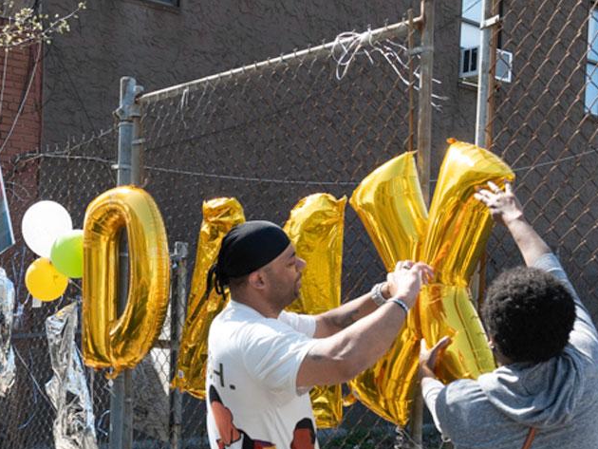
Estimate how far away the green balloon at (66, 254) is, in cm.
548.4
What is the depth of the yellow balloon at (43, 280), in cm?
602.7
